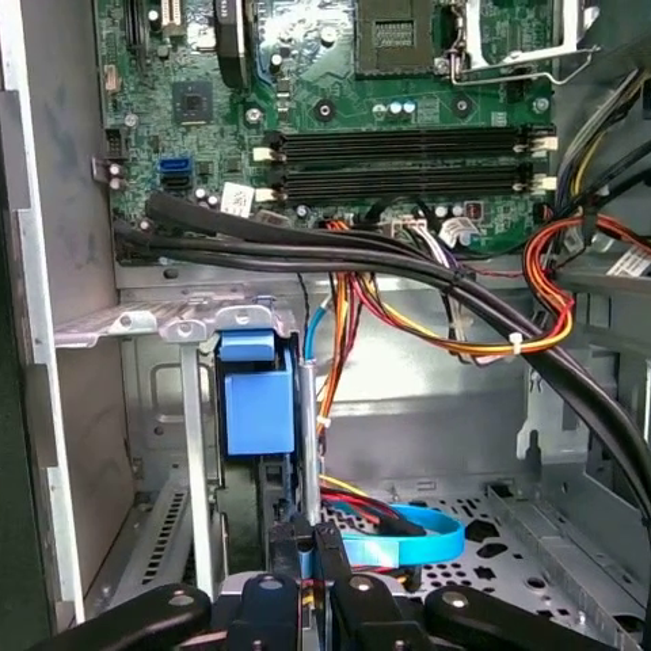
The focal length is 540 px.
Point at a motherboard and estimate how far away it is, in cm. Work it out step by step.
Pixel: (309, 111)
Edges: (105, 126), (551, 126)
Size in pixels = 551 - 105 = 446 px
Physical size ≈ 24.1 cm
Distance from the camera = focal length × physical size / size in pixels = 540 × 24.1 / 446 = 29.2 cm
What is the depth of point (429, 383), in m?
0.331
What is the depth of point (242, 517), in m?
0.179
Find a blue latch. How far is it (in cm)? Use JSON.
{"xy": [259, 396], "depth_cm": 16.9}
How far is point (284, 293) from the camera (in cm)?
31.0
